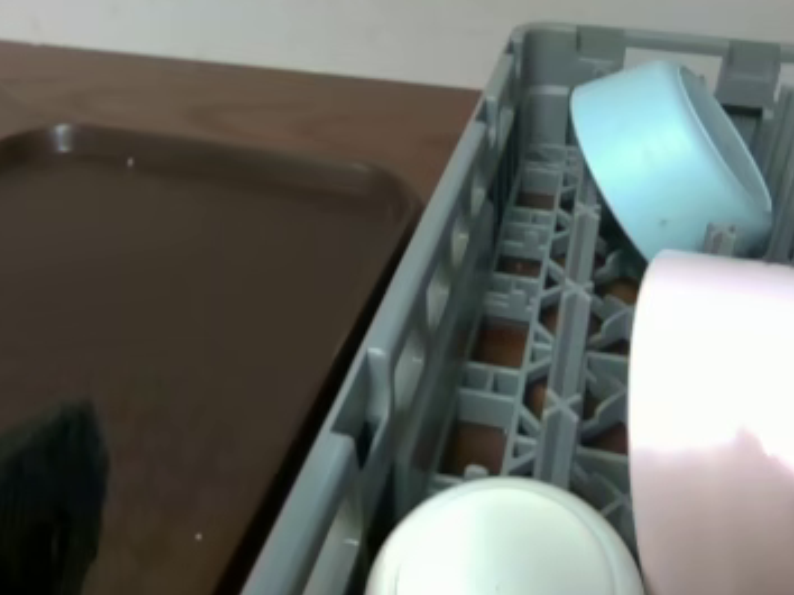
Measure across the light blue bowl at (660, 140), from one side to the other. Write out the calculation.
Actual span ≈ 8.5 cm
Edges: (629, 71), (703, 234)
Span in pixels = √((703 - 629)² + (234 - 71)²) = 179 px
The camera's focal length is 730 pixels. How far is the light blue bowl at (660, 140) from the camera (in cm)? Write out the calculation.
Distance = focal length · actual span / span in pixels = 730 · 8.5 / 179 = 34.7 cm
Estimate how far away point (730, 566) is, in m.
0.157
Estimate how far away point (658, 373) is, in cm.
18.1
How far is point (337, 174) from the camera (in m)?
0.485
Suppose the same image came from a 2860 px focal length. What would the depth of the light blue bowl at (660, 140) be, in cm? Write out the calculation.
Distance = focal length · actual span / span in pixels = 2860 · 8.5 / 179 = 135.8 cm
